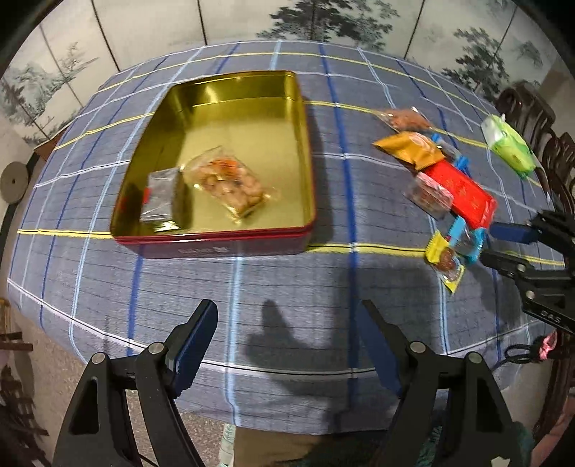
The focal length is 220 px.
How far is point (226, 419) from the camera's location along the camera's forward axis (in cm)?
13.8

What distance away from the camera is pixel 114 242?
19.2 cm

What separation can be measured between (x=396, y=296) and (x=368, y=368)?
6.9 cm

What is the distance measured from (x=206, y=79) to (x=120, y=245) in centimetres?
23.8

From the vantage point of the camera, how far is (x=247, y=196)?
0.636ft

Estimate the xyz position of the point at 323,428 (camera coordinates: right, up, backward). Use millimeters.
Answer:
(31, -154, -136)

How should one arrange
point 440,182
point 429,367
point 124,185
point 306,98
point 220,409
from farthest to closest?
point 306,98 → point 440,182 → point 124,185 → point 220,409 → point 429,367

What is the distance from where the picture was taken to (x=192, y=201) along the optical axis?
21.0 cm

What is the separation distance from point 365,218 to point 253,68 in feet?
1.156

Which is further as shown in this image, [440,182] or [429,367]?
[440,182]

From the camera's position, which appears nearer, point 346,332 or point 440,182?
point 346,332

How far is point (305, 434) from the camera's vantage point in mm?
135

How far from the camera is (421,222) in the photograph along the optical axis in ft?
0.680

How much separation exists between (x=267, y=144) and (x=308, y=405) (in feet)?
0.871

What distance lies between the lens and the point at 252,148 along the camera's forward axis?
0.235 m

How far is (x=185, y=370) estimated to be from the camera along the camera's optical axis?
6.8 centimetres

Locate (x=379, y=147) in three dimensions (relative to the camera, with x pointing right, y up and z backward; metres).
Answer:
(0.116, 0.121, -0.240)

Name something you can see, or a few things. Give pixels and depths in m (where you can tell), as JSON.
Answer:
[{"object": "red tin", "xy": [216, 248], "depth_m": 0.169}, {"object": "green tissue pack", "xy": [509, 146]}, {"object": "clear nut packet", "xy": [230, 183]}, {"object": "small silvery packet", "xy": [160, 194], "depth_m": 0.180}]
